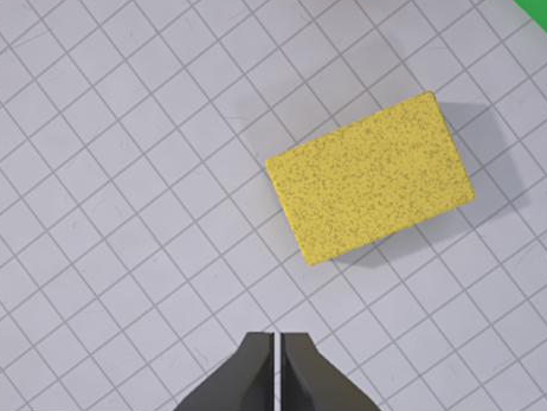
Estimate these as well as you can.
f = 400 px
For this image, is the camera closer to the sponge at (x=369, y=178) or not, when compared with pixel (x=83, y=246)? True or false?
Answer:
true
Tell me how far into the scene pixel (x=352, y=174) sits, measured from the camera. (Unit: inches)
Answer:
Depth: 9.8 inches.
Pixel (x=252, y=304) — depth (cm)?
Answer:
Roughly 28.7 centimeters.
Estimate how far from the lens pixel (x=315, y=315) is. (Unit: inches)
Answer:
It's about 11.2 inches away.
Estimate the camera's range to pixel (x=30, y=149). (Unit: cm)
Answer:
It's 29.0 centimeters away.
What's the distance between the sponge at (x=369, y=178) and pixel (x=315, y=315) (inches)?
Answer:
About 4.2 inches, straight-line.
